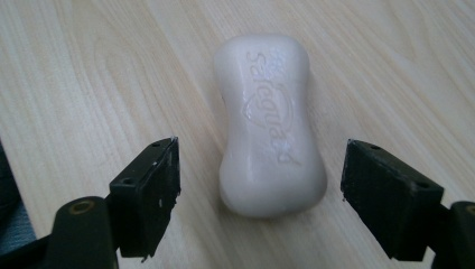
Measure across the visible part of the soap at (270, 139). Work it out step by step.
Physical span: about 8.8 cm
Opposite edges: (265, 35), (275, 216)
Apparent span = sqrt((275 - 265)^2 + (216 - 35)^2) = 181 px
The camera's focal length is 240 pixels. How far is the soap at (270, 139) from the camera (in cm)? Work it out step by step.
Distance from the camera = focal length * physical span / apparent span = 240 * 8.8 / 181 = 11.7 cm
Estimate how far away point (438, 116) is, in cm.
15.0
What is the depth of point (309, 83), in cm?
15.0
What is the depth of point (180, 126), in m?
0.139
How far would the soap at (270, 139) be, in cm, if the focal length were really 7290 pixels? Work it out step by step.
Distance from the camera = focal length * physical span / apparent span = 7290 * 8.8 / 181 = 354.4 cm
